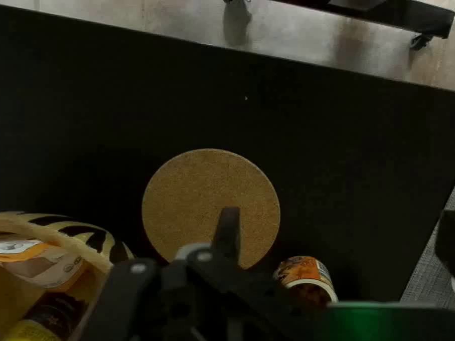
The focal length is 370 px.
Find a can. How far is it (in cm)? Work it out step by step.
Location: (38, 335)
Opposite edges: (27, 312), (67, 338)
Size in pixels = sqrt((67 - 27)^2 + (338 - 312)^2) = 48 px
Physical size: about 5.3 cm
Distance from the camera = focal length * physical size / size in pixels = 370 * 5.3 / 48 = 40.9 cm
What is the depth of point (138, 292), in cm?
9.6
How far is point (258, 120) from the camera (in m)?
0.46
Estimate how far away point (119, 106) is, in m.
0.46
